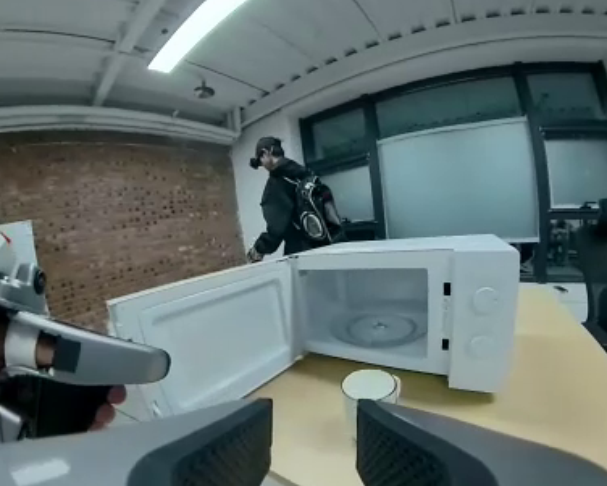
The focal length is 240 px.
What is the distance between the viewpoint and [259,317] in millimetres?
457

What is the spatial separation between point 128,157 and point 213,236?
139.4cm

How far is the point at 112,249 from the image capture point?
224.4 cm

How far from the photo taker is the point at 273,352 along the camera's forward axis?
1.542 ft

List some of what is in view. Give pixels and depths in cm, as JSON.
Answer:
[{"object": "cup", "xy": [368, 385], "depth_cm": 27.8}]

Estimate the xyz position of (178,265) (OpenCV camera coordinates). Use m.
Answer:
(-1.509, 0.234, 2.789)

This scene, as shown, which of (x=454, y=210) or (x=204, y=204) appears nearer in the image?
(x=454, y=210)

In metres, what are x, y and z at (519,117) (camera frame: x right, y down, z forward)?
(1.826, -1.195, 1.638)

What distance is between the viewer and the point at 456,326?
0.316 metres

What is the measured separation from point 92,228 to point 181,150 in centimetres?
138.5

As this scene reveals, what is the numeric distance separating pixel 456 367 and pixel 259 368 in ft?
1.174

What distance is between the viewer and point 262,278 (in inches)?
18.23

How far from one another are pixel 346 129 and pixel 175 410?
2939 mm

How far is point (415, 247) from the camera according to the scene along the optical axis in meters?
0.406

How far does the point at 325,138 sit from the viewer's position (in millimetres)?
2889

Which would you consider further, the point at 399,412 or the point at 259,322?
the point at 259,322

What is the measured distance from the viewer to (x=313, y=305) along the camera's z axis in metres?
0.563

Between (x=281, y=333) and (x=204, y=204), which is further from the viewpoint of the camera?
(x=204, y=204)
